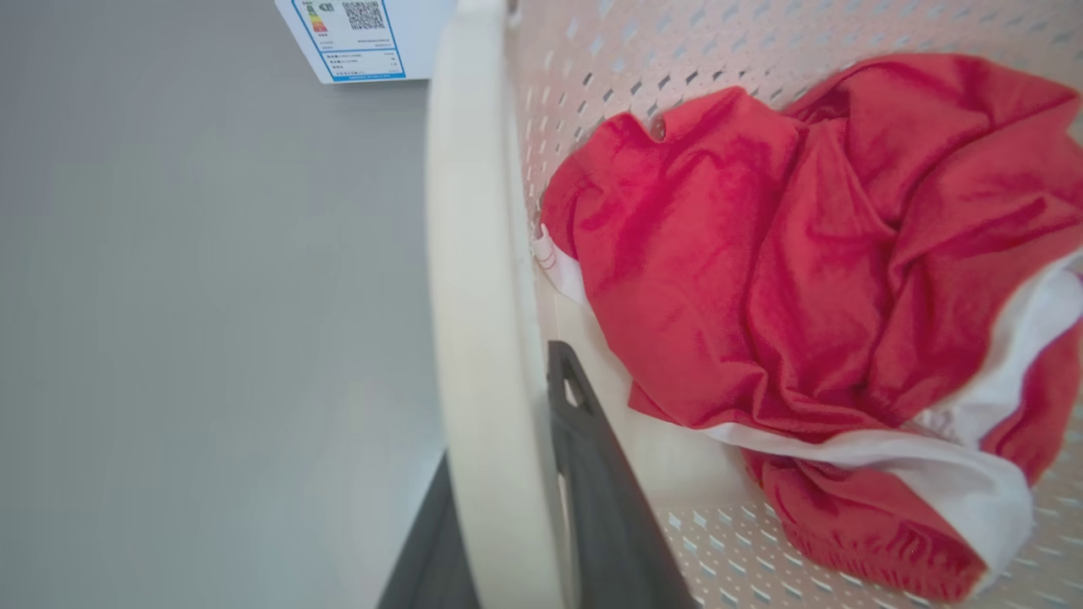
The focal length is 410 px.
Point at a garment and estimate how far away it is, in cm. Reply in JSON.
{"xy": [817, 252], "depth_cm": 16.7}
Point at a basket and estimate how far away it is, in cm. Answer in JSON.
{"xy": [551, 64], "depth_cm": 13.5}
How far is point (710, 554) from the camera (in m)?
0.165
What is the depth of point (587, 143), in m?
0.177
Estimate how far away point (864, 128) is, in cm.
16.7
